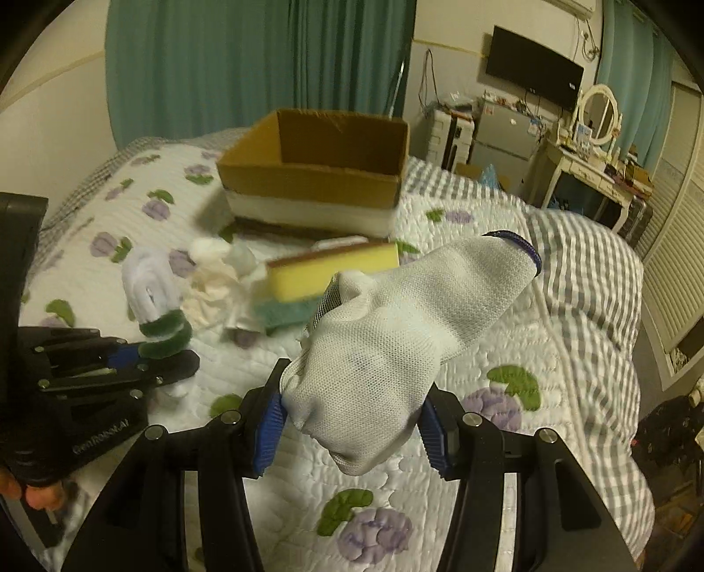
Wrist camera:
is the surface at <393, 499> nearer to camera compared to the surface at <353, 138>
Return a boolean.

True

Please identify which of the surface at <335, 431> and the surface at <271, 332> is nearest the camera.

surface at <335, 431>

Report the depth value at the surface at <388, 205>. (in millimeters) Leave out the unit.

288

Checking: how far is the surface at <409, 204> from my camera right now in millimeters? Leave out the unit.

401

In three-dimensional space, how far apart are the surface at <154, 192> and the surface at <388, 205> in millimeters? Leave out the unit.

366

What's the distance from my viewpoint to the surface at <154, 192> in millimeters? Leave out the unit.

327

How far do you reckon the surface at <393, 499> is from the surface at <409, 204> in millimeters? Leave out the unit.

386

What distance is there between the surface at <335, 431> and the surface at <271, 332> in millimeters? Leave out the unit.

192

